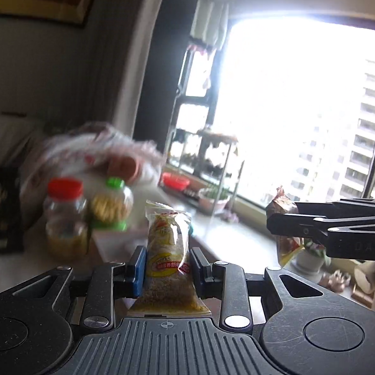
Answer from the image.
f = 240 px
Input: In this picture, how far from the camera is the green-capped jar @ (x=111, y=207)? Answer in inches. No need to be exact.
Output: Estimated at 17 inches.
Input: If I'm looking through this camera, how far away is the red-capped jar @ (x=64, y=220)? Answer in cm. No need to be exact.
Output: The red-capped jar @ (x=64, y=220) sits about 39 centimeters away.
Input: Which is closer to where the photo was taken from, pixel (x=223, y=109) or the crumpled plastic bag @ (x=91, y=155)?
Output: Pretty sure it's the crumpled plastic bag @ (x=91, y=155).
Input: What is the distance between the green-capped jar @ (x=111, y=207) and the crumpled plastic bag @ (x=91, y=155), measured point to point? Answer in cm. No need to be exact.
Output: Somewhere around 16 centimeters.
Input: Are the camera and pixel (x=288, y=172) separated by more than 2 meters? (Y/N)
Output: Y.
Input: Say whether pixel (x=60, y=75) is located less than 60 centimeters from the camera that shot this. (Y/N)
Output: N.
